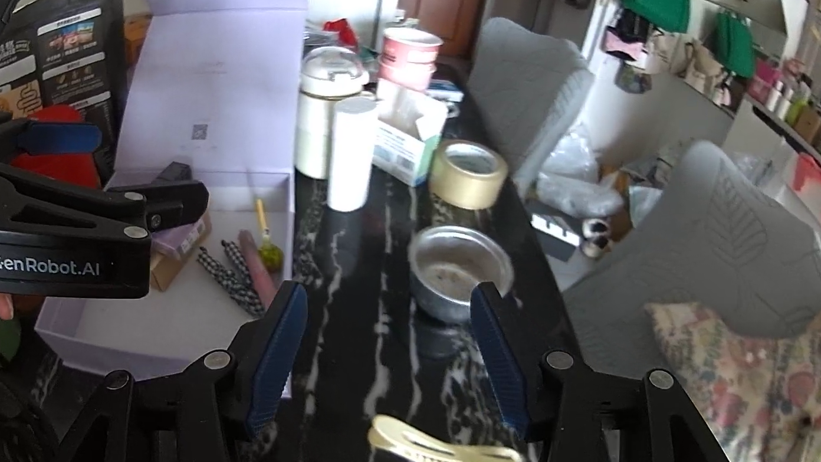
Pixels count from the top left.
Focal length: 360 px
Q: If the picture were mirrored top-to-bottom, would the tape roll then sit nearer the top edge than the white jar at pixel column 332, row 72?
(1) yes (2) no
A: 1
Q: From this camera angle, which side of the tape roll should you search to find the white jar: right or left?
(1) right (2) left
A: 2
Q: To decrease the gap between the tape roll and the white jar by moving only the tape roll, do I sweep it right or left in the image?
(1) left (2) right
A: 1
